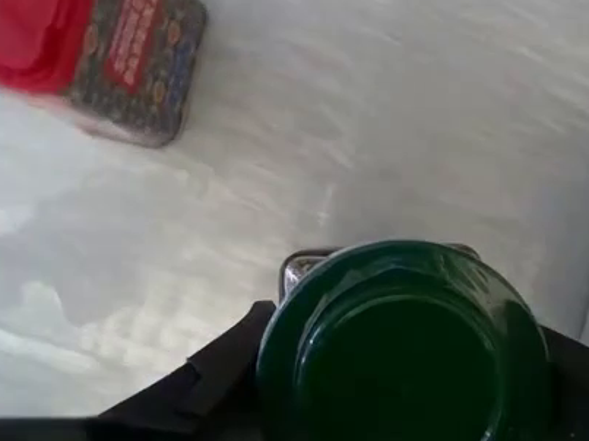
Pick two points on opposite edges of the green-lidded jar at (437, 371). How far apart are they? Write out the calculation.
Actual span ~ 4.2 cm
Endpoints: (257, 371), (548, 371)
Apparent span = 548 - 257 = 291 px
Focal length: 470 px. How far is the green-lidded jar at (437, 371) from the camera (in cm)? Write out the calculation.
Depth = focal length * actual span / apparent span = 470 * 4.2 / 291 = 6.8 cm
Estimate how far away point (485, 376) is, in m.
0.064
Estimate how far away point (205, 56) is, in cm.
20.0
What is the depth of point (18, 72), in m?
0.117
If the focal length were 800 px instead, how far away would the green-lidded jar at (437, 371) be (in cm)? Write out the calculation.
Depth = focal length * actual span / apparent span = 800 * 4.2 / 291 = 11.5 cm
